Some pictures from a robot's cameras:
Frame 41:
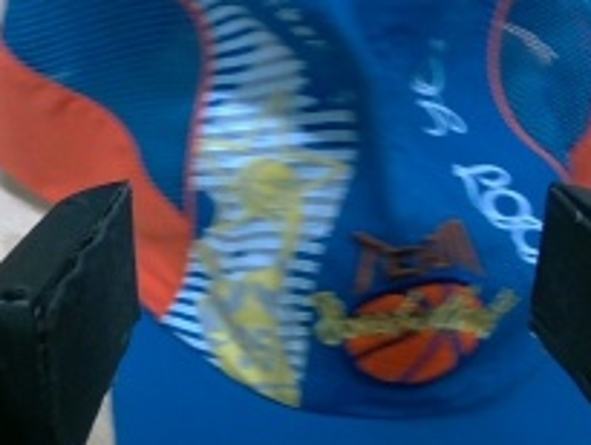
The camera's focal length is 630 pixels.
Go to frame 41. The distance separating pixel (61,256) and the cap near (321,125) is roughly 76 millimeters.
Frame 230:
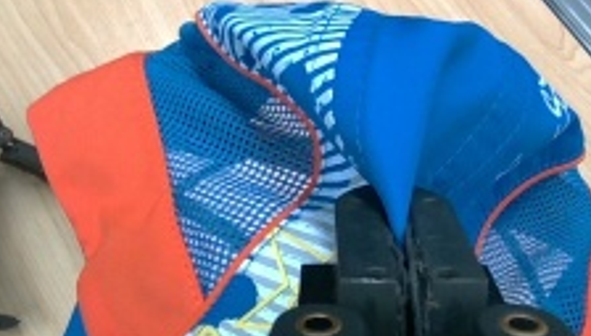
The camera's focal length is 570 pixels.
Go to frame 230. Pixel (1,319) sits 340 millimeters from the camera.
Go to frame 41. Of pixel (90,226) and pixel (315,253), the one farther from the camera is pixel (315,253).
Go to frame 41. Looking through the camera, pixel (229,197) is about 150 millimeters away.
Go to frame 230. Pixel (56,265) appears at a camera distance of 374 millimeters.
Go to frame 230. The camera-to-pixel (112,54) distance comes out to 441 millimeters.
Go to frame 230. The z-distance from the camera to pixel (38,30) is 447 millimeters.
